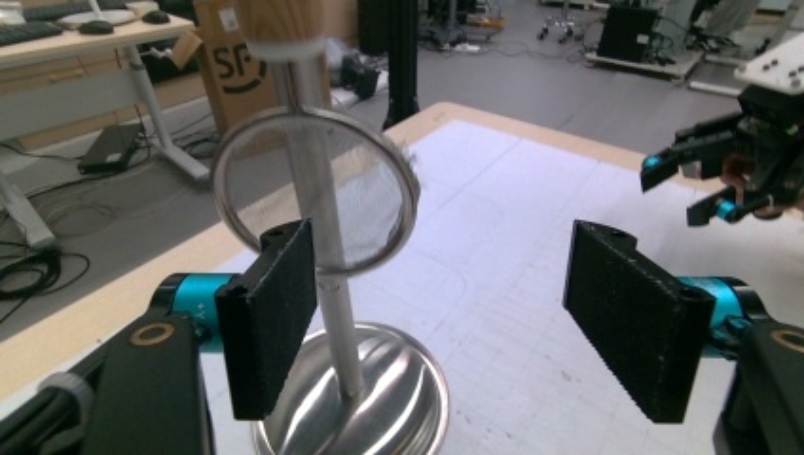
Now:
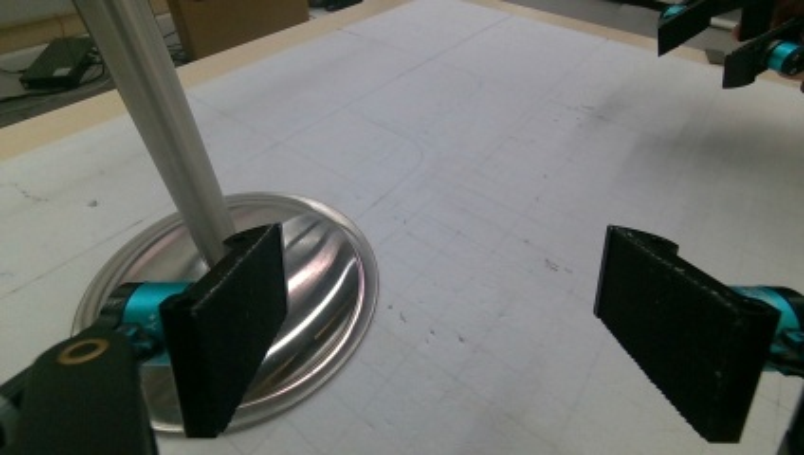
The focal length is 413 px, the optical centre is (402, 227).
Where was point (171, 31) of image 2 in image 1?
[203, 116]
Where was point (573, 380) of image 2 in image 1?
out of view
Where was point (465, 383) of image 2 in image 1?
out of view
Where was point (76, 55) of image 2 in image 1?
[126, 141]
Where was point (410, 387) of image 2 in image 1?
out of view
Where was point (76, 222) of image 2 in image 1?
hidden
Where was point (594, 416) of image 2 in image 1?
out of view
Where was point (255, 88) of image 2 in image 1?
hidden
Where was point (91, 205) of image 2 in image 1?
hidden
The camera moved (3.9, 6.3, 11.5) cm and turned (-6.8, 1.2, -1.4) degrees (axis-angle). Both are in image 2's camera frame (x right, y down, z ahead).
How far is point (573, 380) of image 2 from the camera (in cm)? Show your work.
Same point in image 1: out of view, so can't triangulate
Depth ≈ 18.7 cm
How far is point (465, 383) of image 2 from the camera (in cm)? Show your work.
Same point in image 1: out of view, so can't triangulate
Depth ≈ 18.4 cm
